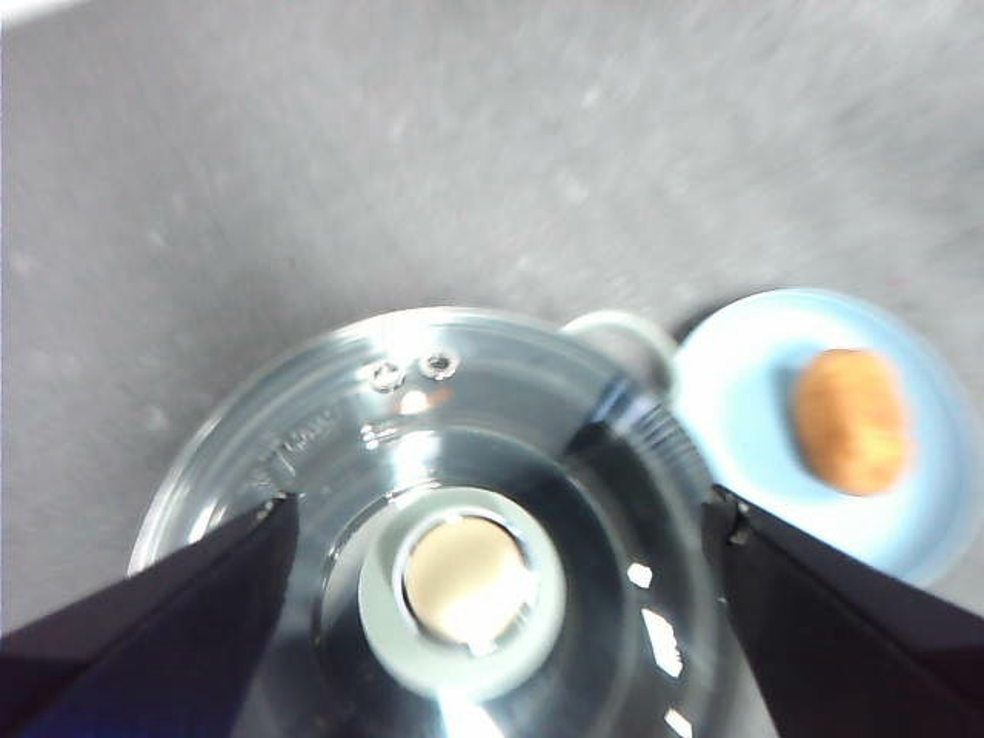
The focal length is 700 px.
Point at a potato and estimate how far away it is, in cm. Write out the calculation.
Position in the image: (849, 411)
Edges: (835, 349), (865, 493)
Apparent size = √((865 - 835)² + (493 - 349)²) = 147 px
True size ≈ 8.9 cm
Depth = focal length · true size / apparent size = 700 · 8.9 / 147 = 42.4 cm
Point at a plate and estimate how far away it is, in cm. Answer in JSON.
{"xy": [740, 365], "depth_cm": 47.1}
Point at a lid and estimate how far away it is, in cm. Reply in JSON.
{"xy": [500, 577], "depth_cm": 23.3}
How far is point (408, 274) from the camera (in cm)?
47.9
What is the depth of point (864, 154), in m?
0.557
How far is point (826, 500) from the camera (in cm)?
44.1
